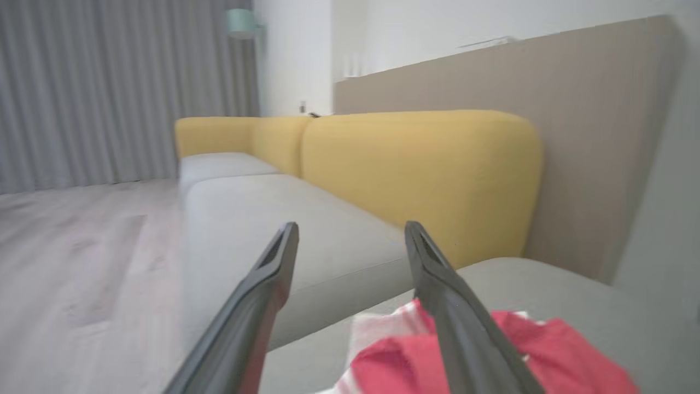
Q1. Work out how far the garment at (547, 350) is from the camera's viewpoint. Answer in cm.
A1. The garment at (547, 350) sits about 27.7 cm away.

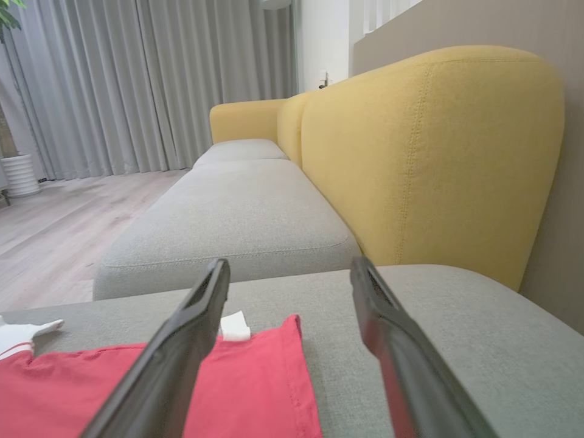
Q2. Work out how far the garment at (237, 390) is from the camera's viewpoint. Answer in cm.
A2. The garment at (237, 390) sits about 22.2 cm away.

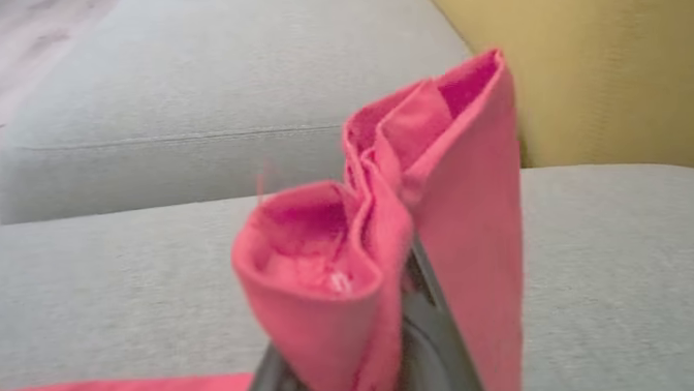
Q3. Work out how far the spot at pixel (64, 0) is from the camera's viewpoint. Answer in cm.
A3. The spot at pixel (64, 0) sits about 216.5 cm away.

